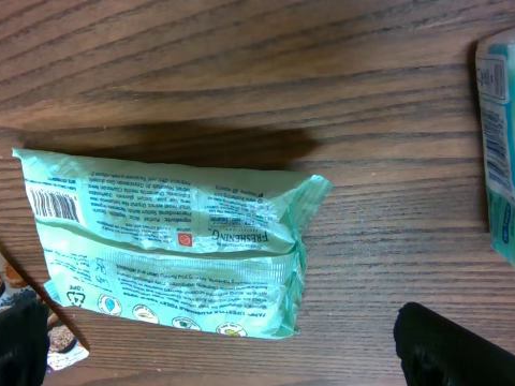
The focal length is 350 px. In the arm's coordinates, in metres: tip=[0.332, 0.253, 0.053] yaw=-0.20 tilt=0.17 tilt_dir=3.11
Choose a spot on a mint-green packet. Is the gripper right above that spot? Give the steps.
Mint-green packet: at (174, 242)
Going straight down, the gripper lands at: (246, 245)
Error right in the picture ≈ -0.027 m
Error up in the picture ≈ -0.001 m
Picture right, in the arm's axes = (cos(yaw), sin(yaw)) = (cos(-0.20), sin(-0.20)) = (0.980, -0.199)
Picture up, in the arm's axes = (-sin(yaw), cos(yaw)) = (0.199, 0.980)
Move = error right × picture right + error up × picture up = -0.027 × (0.980, -0.199) + (-0.001) × (0.199, 0.980) = (-0.027, 0.004) m
Target = tip + move = (0.332, 0.253) + (-0.027, 0.004) = (0.305, 0.257) m
Length of the move = √((-0.027)² + 0.004²) = 0.027 m
Lined up (within 0.02 m)? 0.027 ≥ 0.02, so no
